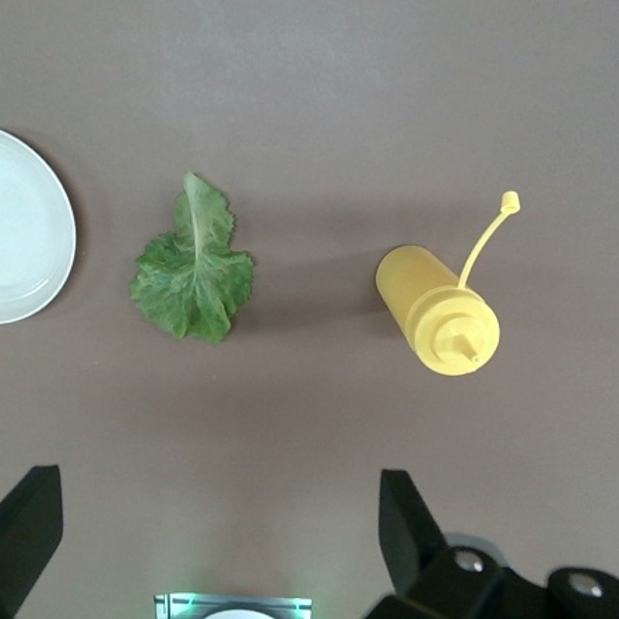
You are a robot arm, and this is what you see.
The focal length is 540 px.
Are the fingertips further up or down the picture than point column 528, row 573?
Up.
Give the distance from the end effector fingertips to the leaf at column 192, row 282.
About 38.3 centimeters.
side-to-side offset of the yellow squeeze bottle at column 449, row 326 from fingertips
Right by 11.9 centimeters.
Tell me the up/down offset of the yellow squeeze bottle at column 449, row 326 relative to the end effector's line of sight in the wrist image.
Up by 2.0 centimeters.
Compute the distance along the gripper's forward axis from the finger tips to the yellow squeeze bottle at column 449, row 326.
About 14.6 centimeters.
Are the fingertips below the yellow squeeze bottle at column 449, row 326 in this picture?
Yes.
